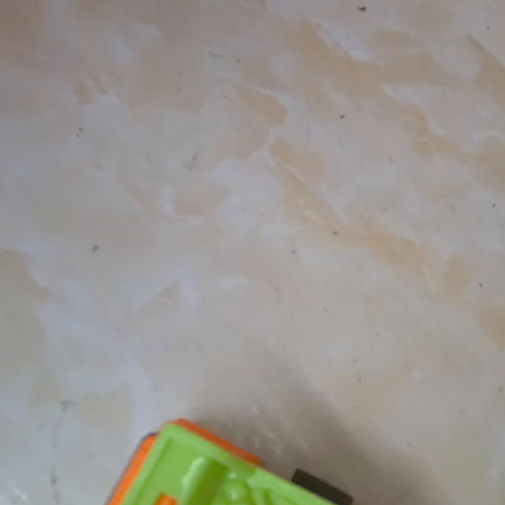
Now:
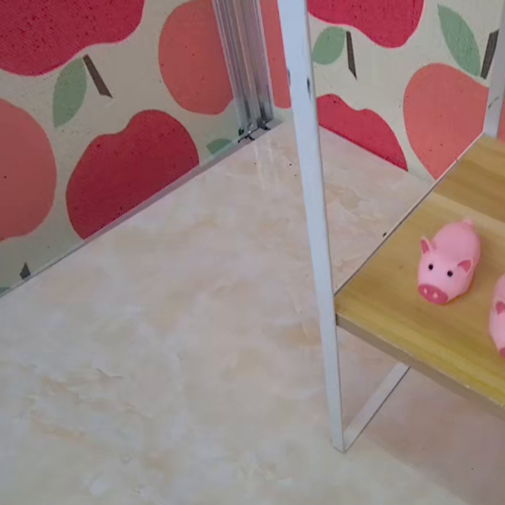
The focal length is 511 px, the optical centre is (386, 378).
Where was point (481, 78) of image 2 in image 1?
out of view
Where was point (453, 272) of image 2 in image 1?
out of view
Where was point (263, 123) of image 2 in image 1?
out of view
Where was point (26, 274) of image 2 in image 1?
out of view
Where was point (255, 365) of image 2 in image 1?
out of view
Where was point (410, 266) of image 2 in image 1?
out of view
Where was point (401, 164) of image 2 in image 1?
out of view
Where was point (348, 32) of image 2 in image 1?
out of view
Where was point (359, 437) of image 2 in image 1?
out of view
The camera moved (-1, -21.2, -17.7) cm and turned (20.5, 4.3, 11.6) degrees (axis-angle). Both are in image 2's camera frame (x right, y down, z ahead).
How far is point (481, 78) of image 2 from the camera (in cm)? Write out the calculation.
Same point in image 1: out of view, so can't triangulate
Depth: about 52.5 cm
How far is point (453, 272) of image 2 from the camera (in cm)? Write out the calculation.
Same point in image 1: out of view, so can't triangulate
Depth: about 28.2 cm
